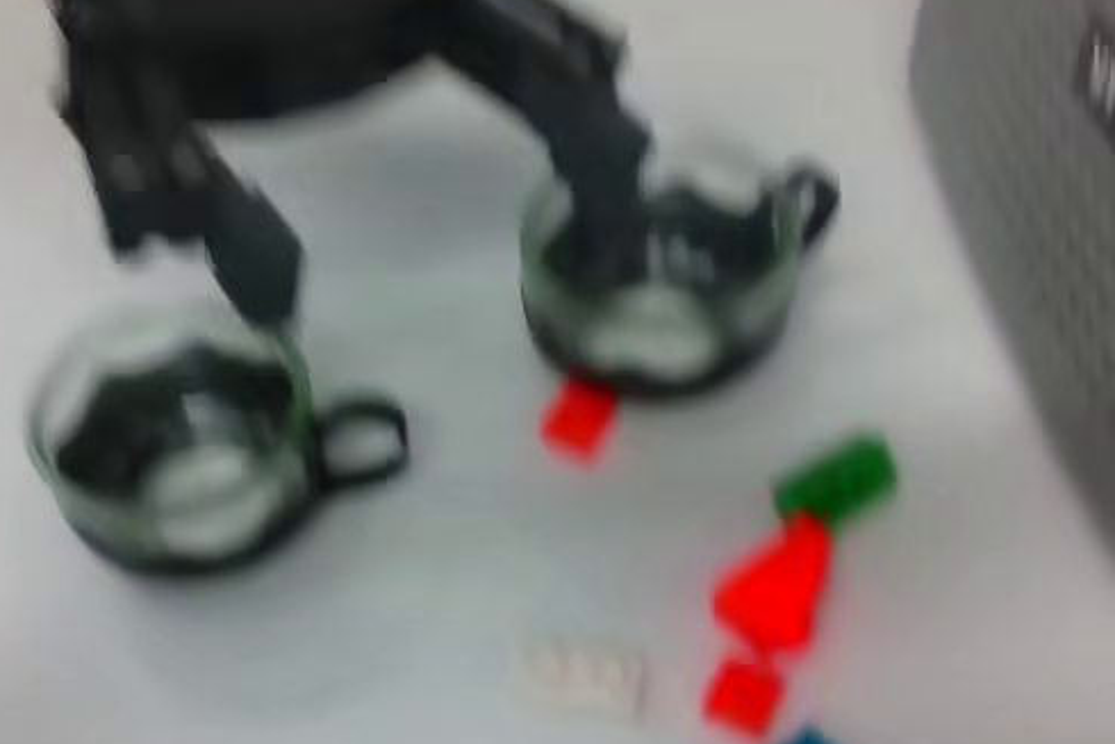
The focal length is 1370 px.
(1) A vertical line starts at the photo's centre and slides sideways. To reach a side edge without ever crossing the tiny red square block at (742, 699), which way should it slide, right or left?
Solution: left
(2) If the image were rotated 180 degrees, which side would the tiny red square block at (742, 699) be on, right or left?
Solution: left
